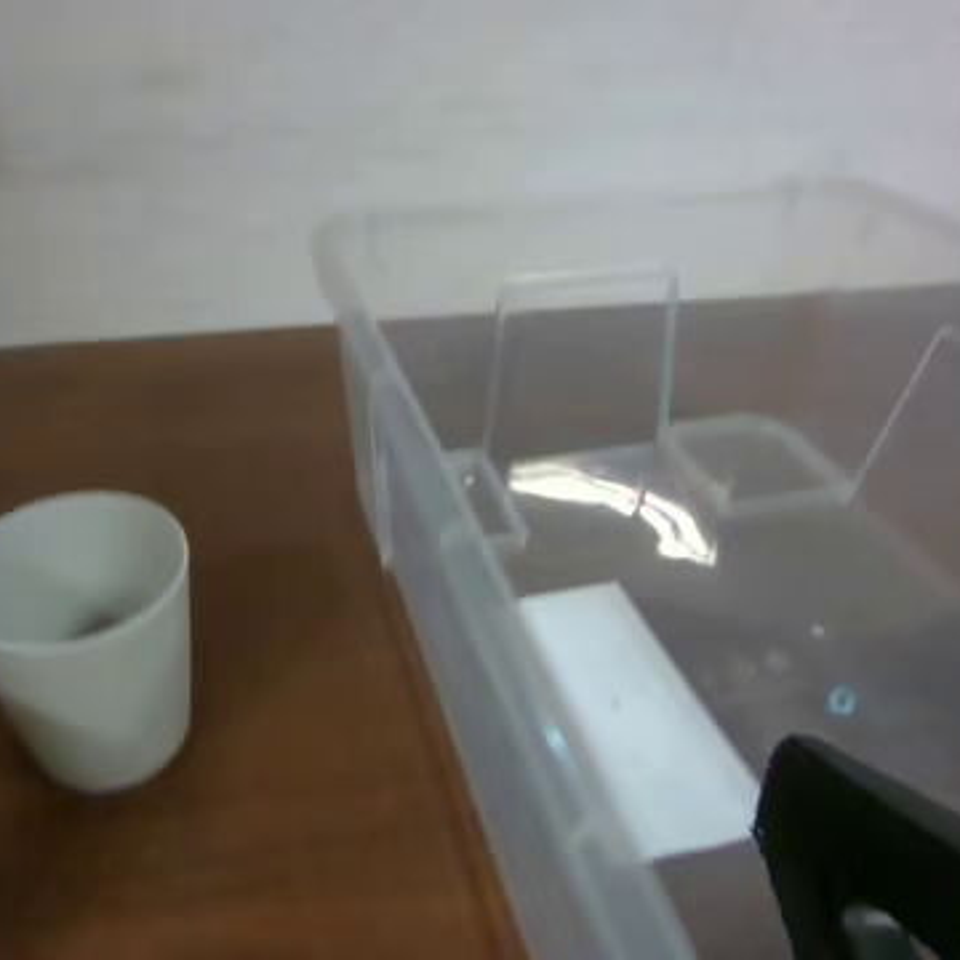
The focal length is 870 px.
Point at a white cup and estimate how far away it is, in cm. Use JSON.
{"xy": [68, 574], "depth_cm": 32.0}
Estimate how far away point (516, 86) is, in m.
0.54
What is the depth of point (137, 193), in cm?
55.7
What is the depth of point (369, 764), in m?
0.32
